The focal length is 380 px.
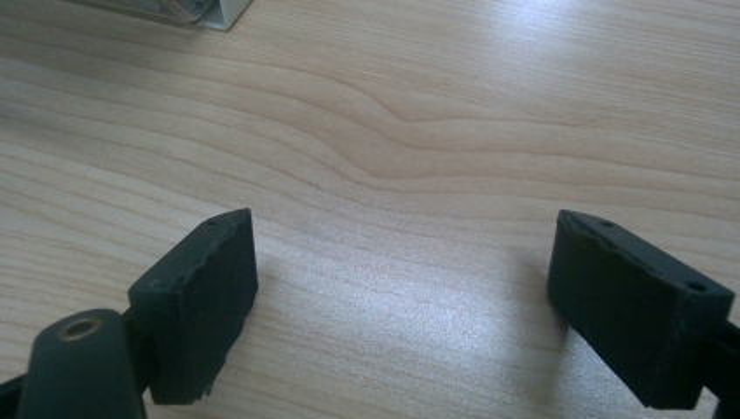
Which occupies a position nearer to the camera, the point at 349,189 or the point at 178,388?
the point at 178,388

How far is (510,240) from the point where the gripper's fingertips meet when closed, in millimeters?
34

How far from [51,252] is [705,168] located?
211 mm

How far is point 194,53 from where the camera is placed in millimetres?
150

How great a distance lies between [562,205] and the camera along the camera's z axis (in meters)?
0.121

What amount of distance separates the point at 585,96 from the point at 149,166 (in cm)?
15.7

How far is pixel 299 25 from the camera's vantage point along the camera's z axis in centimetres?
15.8

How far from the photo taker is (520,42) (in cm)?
15.3

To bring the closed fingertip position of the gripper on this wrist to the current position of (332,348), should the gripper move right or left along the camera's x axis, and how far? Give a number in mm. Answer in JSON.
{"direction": "left", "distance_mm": 19}

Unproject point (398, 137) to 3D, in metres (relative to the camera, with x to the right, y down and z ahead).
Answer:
(0.010, -0.025, 0.132)

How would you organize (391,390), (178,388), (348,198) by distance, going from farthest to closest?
(348,198) > (391,390) > (178,388)

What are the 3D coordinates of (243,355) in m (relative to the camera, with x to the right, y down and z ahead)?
(-0.034, 0.039, 0.101)

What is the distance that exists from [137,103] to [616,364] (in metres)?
0.163

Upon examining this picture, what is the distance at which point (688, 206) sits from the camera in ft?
0.395

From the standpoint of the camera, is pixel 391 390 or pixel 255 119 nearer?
pixel 391 390

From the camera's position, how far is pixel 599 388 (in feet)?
0.320

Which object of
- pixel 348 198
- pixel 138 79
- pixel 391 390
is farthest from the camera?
pixel 138 79

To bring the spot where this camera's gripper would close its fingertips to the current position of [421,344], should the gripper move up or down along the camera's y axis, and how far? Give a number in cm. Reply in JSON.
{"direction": "down", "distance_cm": 3.0}

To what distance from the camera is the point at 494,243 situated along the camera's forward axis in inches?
4.52

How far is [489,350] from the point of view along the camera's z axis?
4.00 inches

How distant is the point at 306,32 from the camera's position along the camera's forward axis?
0.513ft

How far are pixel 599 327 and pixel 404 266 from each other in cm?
5.1

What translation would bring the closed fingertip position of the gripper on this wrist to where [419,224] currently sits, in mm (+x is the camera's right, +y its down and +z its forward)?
(7, -2, 5)

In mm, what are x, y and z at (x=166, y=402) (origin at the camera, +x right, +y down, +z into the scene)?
(-36, 34, 66)

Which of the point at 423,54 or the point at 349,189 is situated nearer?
the point at 349,189

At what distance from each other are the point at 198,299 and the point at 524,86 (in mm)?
133

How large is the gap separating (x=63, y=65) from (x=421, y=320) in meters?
0.166
